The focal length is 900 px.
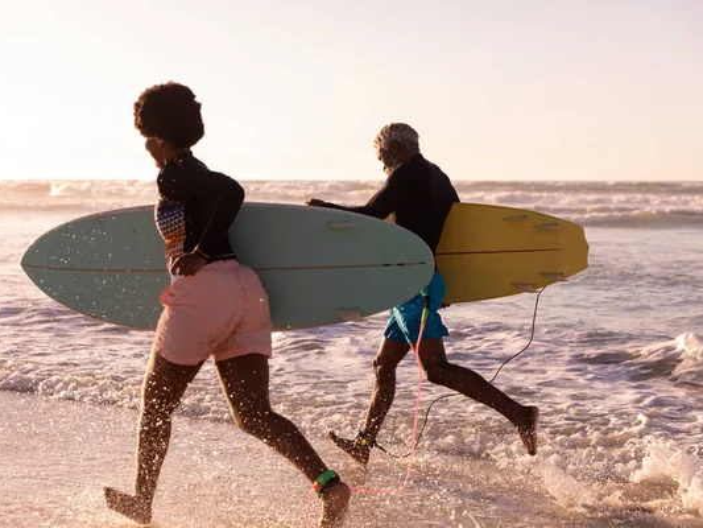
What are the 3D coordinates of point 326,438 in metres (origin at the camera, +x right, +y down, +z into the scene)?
(-0.13, 0.89, 4.62)

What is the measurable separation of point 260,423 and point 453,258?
167 centimetres

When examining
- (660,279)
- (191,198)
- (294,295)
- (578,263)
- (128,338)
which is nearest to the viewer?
(191,198)

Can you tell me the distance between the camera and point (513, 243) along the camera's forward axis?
443 cm

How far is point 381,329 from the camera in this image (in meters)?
7.67

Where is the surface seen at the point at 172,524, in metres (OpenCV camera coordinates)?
(-0.67, 0.97, 3.36)

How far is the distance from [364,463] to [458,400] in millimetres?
1296

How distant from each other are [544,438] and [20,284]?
285 inches

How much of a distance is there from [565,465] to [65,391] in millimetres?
3021

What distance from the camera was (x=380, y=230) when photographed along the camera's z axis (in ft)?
11.9

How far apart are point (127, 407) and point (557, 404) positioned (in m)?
2.46

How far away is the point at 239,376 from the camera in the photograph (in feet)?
9.53

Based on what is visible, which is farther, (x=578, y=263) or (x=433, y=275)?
(x=578, y=263)

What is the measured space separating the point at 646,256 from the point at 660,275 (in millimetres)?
2443

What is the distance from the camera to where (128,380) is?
5.70 meters

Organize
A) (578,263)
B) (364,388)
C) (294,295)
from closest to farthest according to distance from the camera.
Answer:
(294,295)
(578,263)
(364,388)

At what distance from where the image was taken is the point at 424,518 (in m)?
3.48

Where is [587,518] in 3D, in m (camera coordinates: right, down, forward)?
(0.90, 0.97, 3.45)

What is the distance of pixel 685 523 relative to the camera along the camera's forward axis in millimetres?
3372

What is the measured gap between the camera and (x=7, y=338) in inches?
279

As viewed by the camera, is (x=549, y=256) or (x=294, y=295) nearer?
(x=294, y=295)

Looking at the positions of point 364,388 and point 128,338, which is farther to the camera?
point 128,338

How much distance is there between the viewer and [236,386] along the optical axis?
9.51 ft
